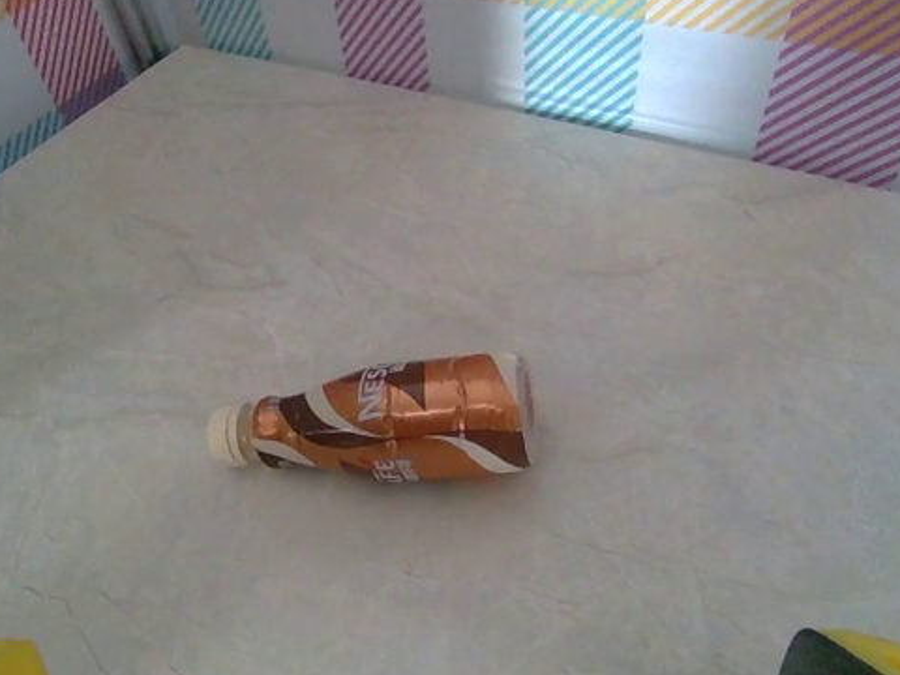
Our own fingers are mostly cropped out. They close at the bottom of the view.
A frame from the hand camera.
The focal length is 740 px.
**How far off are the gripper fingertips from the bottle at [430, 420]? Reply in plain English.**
Straight-line range from the fingertips to the bottle at [430, 420]: 24 centimeters.

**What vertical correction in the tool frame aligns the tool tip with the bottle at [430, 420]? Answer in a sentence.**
The up/down offset of the bottle at [430, 420] from the tool axis, in the gripper frame, is 8 centimeters down.

